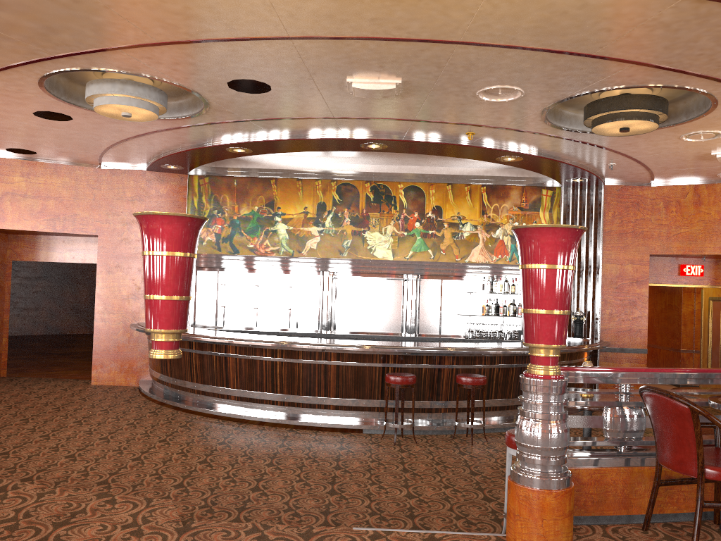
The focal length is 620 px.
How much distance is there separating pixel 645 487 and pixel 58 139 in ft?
27.1

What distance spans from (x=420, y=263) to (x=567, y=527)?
7.46m

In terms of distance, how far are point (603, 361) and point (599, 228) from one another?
214 cm

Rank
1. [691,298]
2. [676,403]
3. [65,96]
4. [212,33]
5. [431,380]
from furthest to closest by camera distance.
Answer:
[691,298] > [431,380] > [65,96] > [212,33] > [676,403]

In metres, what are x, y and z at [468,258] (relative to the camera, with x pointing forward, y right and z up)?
(10.44, 1.81, 0.35)

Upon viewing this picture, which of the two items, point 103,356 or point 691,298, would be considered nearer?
point 103,356

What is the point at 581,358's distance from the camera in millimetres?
9079

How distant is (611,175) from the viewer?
9.58m

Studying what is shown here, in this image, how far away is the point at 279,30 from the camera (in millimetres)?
4706

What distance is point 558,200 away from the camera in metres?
10.4

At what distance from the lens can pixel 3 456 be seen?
585cm

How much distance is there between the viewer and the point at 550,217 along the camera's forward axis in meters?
10.4

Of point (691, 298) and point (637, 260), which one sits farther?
point (691, 298)

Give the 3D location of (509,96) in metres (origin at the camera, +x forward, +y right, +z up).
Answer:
(6.11, 1.46, 1.79)

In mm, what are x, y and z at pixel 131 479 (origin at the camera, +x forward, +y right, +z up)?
(5309, -1949, -1702)

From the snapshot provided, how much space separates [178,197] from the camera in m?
10.5

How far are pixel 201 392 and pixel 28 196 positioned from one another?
4.47m

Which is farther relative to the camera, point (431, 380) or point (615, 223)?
point (615, 223)

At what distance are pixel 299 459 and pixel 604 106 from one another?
459 centimetres

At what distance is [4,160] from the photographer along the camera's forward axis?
9.70 metres

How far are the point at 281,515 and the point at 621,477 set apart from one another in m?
2.39

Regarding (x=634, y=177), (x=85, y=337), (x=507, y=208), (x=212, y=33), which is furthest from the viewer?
(x=85, y=337)

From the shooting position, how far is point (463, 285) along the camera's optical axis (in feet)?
34.9
